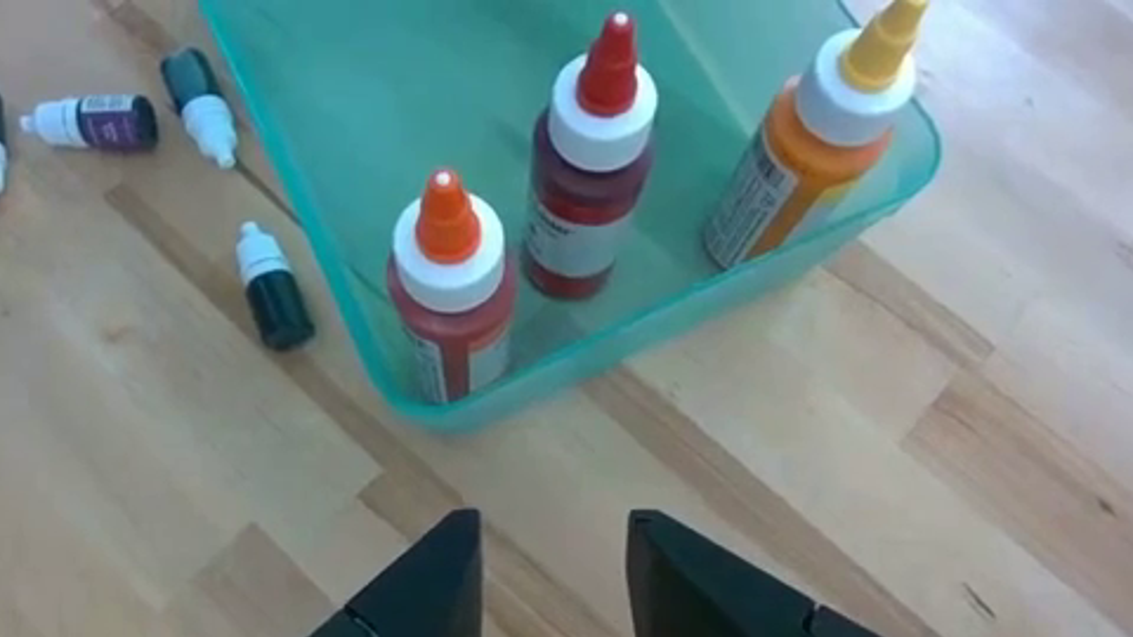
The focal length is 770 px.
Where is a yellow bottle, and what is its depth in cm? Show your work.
Pixel: (822, 138)
Edges: (779, 94), (865, 171)
Apparent size = √((865 - 779)² + (171 - 94)²) = 115 px
Real size ≈ 3.3 cm
Distance from the camera = focal length · real size / apparent size = 770 · 3.3 / 115 = 22.1 cm
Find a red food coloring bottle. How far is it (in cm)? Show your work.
Pixel: (449, 272)
Edges: (392, 301), (512, 267)
Apparent size = √((512 - 392)² + (301 - 267)²) = 125 px
Real size ≈ 3.2 cm
Distance from the camera = focal length · real size / apparent size = 770 · 3.2 / 125 = 19.7 cm
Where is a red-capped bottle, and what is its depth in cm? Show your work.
Pixel: (591, 138)
Edges: (535, 150), (652, 161)
Apparent size = √((652 - 535)² + (161 - 150)²) = 118 px
Real size ≈ 3.2 cm
Distance from the camera = focal length · real size / apparent size = 770 · 3.2 / 118 = 20.9 cm
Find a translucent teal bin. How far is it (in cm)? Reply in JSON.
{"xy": [393, 83], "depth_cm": 30.8}
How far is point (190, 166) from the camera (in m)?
0.30
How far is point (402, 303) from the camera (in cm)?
19.9
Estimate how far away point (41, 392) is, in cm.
27.4
